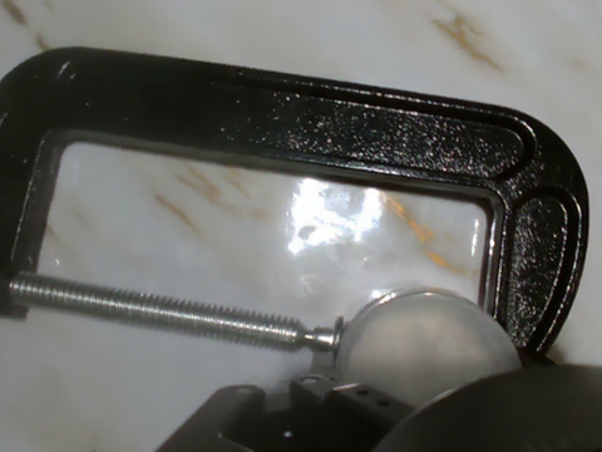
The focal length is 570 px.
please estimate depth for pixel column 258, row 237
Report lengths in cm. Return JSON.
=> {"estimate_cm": 28}
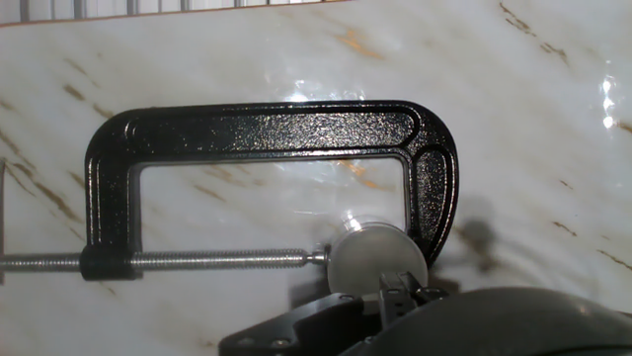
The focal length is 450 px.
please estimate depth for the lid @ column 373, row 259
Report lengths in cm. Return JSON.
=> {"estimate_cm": 29}
